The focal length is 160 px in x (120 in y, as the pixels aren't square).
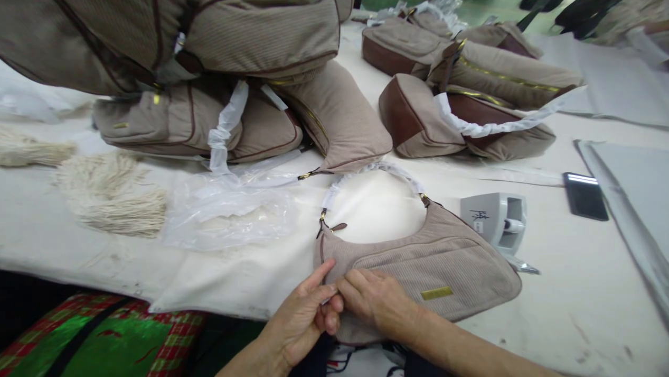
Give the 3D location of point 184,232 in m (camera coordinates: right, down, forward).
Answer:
(-0.265, 0.101, 0.295)

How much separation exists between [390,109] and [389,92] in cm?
6.1

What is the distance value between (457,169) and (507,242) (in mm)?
270

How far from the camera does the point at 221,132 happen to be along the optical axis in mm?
312

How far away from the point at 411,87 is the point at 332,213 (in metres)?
0.49

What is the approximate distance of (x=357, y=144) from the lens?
361 millimetres

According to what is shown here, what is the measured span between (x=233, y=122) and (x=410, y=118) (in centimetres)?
40.9

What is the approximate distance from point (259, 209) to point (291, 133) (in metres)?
0.25

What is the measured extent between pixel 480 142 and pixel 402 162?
0.19 metres

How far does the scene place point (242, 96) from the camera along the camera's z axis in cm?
28.9

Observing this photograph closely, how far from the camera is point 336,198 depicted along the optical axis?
1.403 feet

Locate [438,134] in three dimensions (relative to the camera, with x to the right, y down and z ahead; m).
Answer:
(0.244, -0.167, 0.382)

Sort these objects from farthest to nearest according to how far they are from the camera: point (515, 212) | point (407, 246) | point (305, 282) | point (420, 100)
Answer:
point (420, 100) → point (515, 212) → point (407, 246) → point (305, 282)

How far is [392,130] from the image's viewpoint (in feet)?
1.56

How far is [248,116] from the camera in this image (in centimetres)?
36.6

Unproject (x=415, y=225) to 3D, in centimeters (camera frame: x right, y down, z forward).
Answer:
(20.6, 12.4, 41.9)

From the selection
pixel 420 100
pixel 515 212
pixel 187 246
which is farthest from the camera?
pixel 420 100

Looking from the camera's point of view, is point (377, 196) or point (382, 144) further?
point (377, 196)

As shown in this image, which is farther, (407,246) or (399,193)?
(399,193)

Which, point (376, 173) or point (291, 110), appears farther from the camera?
point (376, 173)

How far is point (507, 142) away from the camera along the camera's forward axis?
0.37 m

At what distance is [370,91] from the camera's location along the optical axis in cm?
69.9

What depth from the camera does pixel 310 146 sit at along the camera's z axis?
48.2cm
